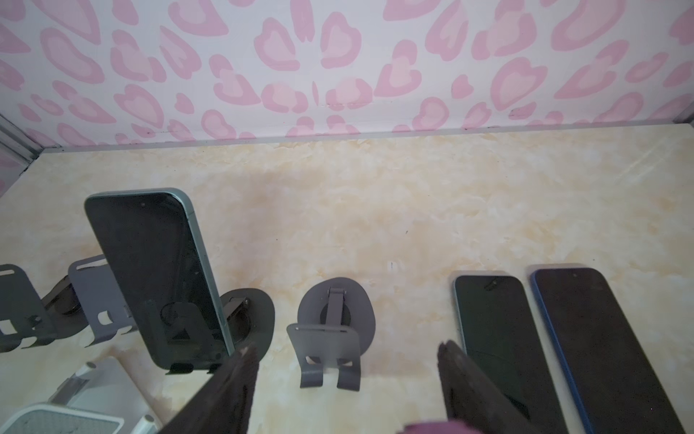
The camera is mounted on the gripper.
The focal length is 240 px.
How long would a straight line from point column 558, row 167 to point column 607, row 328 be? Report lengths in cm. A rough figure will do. About 21 centimetres
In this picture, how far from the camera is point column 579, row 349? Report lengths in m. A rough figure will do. About 0.23 metres
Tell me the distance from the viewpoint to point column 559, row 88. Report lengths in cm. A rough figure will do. About 37 centimetres
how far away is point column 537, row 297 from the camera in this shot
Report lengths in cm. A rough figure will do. About 25 centimetres
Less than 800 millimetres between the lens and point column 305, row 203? Yep
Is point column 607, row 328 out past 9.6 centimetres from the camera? Yep
